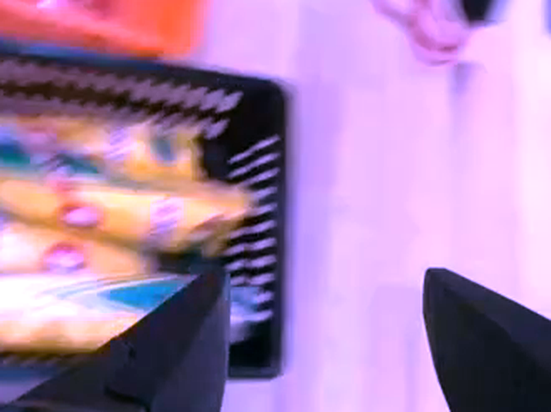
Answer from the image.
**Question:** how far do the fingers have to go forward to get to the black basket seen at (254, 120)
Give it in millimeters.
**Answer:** 126 millimeters more.

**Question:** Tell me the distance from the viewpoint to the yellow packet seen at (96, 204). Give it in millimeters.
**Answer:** Approximately 189 millimeters.

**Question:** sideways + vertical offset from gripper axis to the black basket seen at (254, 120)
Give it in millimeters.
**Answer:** 19 millimeters left and 6 millimeters up in the tool frame.

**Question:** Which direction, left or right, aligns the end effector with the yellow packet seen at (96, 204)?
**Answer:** Easy: left.

